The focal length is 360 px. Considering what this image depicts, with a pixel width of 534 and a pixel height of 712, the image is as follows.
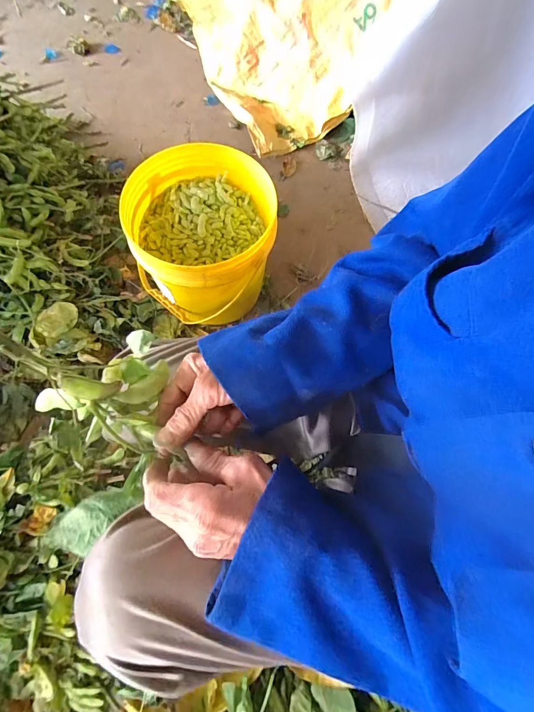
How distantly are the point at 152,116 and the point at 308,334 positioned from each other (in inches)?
41.48

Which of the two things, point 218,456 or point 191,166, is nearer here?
point 218,456

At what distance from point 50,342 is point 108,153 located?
0.597m

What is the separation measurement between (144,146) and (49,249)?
0.481 m

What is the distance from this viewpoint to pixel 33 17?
1.188 meters

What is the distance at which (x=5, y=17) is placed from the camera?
47.23 inches

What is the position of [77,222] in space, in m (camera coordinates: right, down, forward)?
(-0.422, -0.301, 0.769)

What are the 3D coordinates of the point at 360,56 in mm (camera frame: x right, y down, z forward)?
(258, -826, 919)

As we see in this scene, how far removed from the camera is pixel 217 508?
0.793 feet

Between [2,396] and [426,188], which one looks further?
[426,188]

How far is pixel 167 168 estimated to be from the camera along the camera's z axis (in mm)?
592

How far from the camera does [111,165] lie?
0.898 meters

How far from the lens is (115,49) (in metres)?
1.096

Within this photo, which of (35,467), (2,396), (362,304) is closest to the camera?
(362,304)

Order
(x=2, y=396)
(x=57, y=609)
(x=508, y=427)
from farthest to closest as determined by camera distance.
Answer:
1. (x=2, y=396)
2. (x=57, y=609)
3. (x=508, y=427)

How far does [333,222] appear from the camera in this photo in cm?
88.8

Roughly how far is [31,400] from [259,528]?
617mm

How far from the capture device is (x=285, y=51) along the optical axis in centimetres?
92.1

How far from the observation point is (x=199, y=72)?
1051mm

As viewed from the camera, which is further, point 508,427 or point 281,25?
point 281,25

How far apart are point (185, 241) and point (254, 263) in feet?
0.463

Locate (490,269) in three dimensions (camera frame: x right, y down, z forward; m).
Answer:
(0.124, -0.049, 0.197)

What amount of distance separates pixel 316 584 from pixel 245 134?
1052mm
